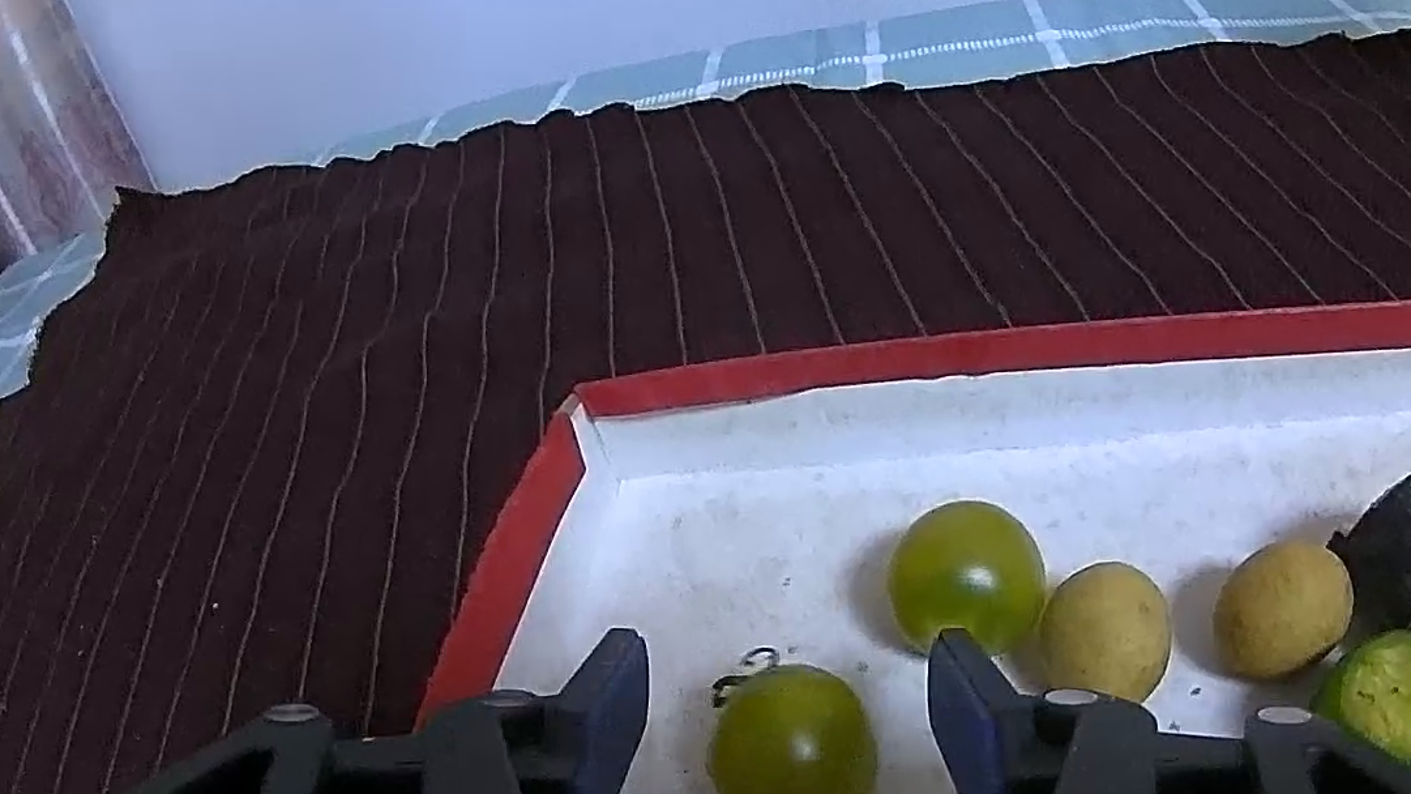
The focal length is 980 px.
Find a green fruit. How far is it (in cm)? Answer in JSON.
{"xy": [969, 564], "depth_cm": 19.2}
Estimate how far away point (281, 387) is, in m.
0.352
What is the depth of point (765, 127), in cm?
42.3
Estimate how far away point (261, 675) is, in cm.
24.3
